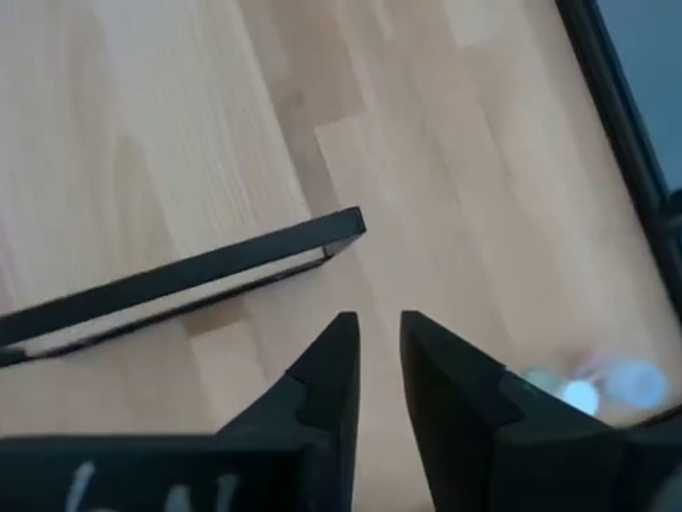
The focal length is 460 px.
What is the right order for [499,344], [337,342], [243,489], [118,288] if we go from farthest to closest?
[499,344] > [118,288] > [337,342] > [243,489]

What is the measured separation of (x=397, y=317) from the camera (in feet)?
1.181

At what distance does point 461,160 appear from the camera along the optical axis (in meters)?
0.377

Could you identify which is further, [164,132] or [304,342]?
[304,342]

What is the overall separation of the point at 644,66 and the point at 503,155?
3.841 feet

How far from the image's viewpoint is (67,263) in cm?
28.9

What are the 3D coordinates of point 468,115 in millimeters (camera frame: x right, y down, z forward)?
(106, -117, 381)

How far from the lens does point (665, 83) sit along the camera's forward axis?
1.246 m

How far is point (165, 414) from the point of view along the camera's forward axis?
1.091ft

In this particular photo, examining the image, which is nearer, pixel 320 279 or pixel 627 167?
pixel 320 279

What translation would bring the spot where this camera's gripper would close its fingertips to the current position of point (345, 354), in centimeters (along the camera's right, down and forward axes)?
(-0.9, -0.1, -3.0)

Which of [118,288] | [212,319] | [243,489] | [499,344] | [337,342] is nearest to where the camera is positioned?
[243,489]

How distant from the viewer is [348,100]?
36.9cm

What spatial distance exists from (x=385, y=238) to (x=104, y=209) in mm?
202

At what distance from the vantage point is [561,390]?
0.312 metres

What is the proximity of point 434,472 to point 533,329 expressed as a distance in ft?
1.064

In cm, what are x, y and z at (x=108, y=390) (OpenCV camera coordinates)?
(-16.8, 9.7, 32.8)

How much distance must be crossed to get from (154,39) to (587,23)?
1.152 feet

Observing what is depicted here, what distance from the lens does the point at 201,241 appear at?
0.300 m

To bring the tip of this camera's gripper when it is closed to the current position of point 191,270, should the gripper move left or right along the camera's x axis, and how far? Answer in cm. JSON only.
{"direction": "left", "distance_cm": 6.4}

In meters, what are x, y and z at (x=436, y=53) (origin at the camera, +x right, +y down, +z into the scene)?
(0.080, -0.170, 0.382)

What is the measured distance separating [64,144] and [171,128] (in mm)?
69

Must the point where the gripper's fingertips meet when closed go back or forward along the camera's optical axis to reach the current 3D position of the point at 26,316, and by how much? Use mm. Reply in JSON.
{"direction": "forward", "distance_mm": 45}

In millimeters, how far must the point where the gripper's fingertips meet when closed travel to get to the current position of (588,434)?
69

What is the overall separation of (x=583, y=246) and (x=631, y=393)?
0.407ft

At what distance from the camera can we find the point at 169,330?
33.7 cm

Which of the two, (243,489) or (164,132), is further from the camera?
(164,132)
